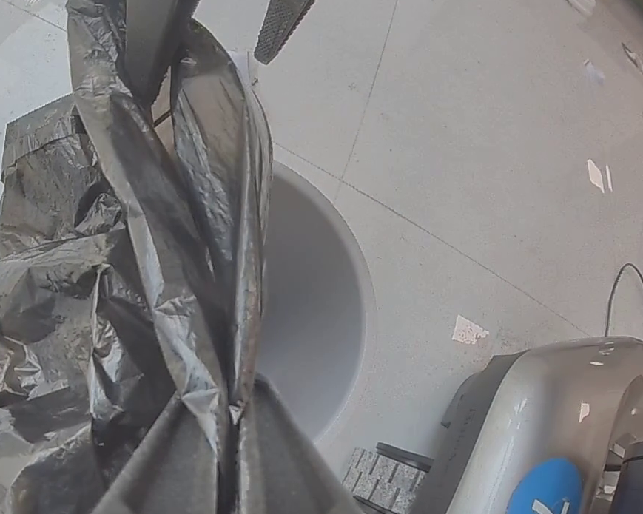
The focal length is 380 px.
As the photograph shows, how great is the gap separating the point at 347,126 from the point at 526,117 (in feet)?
1.74

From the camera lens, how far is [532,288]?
29.15 inches

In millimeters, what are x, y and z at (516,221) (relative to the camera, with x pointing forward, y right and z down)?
(759, 392, -57)

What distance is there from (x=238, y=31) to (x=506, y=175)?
600 mm

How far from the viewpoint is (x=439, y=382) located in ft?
1.97

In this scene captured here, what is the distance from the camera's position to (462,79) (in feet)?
2.59

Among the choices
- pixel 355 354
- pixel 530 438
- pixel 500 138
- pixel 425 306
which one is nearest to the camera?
pixel 355 354

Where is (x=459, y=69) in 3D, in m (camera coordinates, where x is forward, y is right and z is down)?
(0.794, 0.324, -0.397)

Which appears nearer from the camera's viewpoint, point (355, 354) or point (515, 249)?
point (355, 354)

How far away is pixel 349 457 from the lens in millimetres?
513

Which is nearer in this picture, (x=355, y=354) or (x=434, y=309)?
(x=355, y=354)

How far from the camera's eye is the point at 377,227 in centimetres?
60.8

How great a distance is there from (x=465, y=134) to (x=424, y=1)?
37.1 cm

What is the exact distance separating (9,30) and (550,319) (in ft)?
3.59

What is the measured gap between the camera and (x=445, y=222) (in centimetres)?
67.2

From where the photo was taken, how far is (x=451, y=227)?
675mm

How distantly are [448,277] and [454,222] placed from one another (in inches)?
3.92

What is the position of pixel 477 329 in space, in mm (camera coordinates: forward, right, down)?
(654, 262, 124)

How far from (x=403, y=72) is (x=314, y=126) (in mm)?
260

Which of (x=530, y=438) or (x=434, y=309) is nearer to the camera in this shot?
(x=530, y=438)

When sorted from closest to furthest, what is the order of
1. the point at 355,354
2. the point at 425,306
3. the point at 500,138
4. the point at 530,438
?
the point at 355,354, the point at 530,438, the point at 425,306, the point at 500,138

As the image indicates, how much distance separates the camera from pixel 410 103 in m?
0.70

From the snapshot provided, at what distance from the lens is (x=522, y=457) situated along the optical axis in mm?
319
